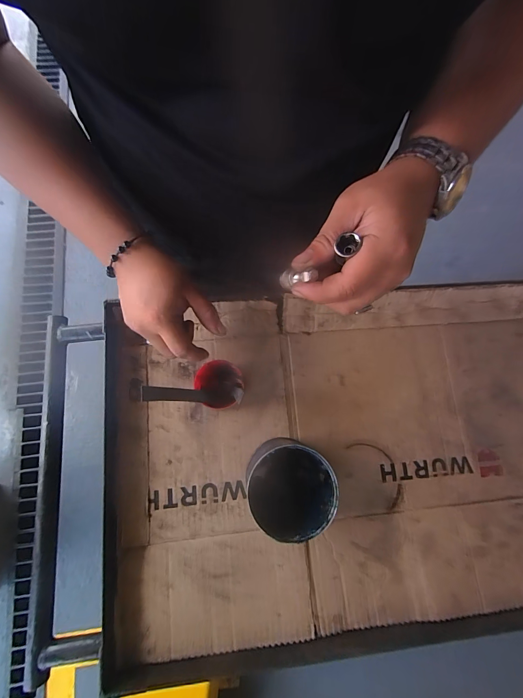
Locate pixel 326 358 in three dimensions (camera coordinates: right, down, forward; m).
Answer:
(0.100, 0.015, 0.470)

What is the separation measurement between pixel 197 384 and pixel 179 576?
0.24 meters

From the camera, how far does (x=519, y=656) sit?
128.5 centimetres

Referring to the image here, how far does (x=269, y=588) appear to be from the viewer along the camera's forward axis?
0.39 metres

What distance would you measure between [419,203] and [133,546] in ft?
1.58

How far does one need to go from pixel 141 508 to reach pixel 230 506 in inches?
4.56

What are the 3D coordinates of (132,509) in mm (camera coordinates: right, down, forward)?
(-168, 208, 399)

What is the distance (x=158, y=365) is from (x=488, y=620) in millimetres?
534

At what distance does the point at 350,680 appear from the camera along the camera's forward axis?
1.42 m

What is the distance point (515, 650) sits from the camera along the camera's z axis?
1.31 metres

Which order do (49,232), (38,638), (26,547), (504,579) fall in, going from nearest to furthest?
(38,638) < (504,579) < (26,547) < (49,232)

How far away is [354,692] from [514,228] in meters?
2.54

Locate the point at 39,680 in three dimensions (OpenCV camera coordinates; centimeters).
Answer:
(-25.4, 37.8, 35.0)

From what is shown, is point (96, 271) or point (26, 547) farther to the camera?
point (96, 271)

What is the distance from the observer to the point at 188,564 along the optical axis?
1.285ft

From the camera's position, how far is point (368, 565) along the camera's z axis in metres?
0.41

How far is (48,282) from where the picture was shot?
1.26m

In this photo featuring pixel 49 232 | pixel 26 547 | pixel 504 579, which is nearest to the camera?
pixel 504 579

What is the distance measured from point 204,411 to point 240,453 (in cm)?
7.7

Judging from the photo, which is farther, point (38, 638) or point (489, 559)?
point (489, 559)

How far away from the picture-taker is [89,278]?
130.5cm

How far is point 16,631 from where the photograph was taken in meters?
1.01

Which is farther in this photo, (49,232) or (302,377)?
(49,232)
